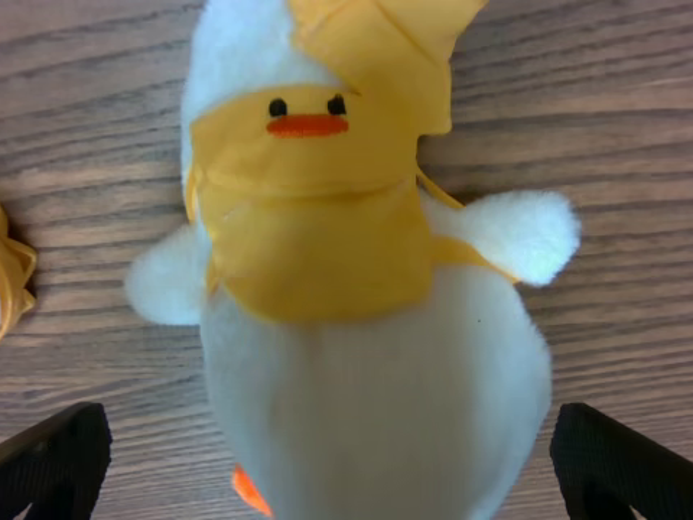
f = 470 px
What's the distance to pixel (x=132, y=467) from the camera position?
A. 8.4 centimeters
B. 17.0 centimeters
B
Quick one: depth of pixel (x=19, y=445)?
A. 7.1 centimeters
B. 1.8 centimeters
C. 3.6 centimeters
A
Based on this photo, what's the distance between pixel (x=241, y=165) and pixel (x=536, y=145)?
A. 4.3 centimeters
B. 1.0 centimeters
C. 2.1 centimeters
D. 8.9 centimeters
D
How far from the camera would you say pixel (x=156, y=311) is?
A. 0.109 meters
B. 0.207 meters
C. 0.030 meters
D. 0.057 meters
A
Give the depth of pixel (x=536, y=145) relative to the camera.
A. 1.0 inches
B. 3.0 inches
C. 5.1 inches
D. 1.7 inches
C
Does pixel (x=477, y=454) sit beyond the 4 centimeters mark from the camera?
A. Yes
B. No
A
